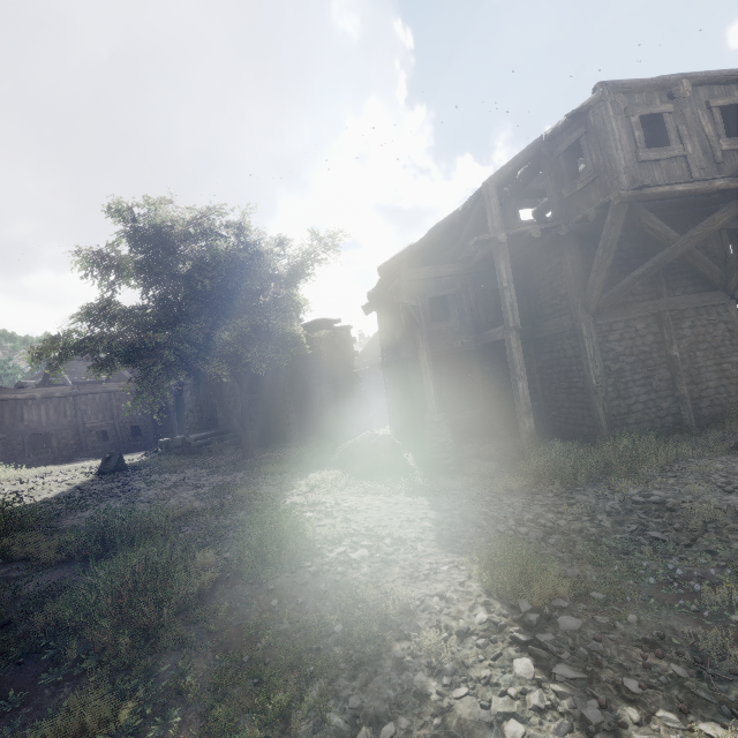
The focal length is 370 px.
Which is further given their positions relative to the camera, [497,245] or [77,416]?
[77,416]

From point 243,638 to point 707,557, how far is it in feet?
19.6

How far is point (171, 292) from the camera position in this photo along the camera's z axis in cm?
1340

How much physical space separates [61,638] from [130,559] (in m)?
1.00

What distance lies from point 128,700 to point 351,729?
2303 mm

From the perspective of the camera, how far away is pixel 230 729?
3.25m

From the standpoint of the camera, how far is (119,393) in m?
30.9

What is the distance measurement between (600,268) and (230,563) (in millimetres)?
11334

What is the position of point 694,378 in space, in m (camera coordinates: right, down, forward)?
(9.97, 0.30, 11.29)

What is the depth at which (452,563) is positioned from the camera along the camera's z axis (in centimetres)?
553

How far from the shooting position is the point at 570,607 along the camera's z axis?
4367 millimetres

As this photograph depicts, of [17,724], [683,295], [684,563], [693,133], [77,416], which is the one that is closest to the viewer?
[17,724]

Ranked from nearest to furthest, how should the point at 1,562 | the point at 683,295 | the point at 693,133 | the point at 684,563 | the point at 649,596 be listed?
1. the point at 649,596
2. the point at 684,563
3. the point at 1,562
4. the point at 693,133
5. the point at 683,295

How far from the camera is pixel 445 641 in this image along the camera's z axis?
402 centimetres

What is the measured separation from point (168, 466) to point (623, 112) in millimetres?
19261

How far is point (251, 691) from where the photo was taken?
3676mm

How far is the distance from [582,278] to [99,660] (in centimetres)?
1322

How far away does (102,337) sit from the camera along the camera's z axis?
13.0 m

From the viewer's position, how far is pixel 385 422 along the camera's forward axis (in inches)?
1204

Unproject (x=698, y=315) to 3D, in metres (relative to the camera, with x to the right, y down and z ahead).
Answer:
(10.26, -1.67, 11.50)

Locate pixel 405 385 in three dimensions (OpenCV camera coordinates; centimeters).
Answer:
(150, 69, 1528)

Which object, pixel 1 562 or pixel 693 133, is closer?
pixel 1 562

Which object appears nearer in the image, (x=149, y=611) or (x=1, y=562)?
(x=149, y=611)
